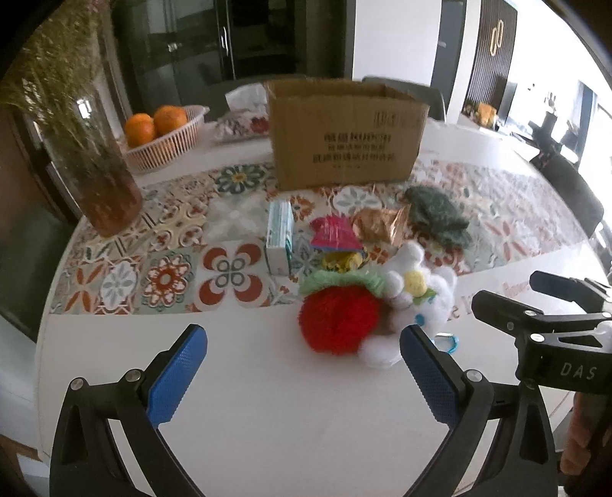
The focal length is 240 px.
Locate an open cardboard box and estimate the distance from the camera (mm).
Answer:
[344, 133], 291 mm

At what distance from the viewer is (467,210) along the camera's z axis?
0.347 meters

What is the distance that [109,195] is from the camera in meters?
0.282

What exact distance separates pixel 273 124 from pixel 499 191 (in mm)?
521

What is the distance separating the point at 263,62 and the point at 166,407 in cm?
180.4

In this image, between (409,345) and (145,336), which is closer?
(409,345)

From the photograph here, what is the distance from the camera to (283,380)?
0.676ft

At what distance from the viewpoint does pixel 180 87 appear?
108.3 centimetres

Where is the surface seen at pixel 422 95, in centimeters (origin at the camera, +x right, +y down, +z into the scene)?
(44.1, -61.4, 63.1)

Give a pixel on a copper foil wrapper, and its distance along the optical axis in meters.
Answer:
(380, 226), 0.275 meters

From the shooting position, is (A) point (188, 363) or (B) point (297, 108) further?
(B) point (297, 108)

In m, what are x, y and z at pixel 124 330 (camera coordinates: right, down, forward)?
(-0.229, 0.091, 0.226)

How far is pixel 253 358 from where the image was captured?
219 millimetres

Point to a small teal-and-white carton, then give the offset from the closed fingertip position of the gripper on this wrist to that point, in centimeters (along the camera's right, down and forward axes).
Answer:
[279,236], offset (-2.4, -5.9, 11.0)

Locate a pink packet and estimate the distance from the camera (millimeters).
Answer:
(332, 231), 267 millimeters

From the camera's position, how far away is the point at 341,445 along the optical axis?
166mm

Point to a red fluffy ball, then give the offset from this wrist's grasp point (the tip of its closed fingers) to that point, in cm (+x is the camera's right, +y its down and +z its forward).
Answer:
(339,324), offset (3.1, 2.0, 6.3)

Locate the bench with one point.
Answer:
(237, 421)

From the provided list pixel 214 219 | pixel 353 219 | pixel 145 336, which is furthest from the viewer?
pixel 214 219

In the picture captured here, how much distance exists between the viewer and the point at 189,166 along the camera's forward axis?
1.409ft

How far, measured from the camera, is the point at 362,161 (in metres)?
0.333

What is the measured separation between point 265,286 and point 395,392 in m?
0.183

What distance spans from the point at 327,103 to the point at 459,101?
3.034 m
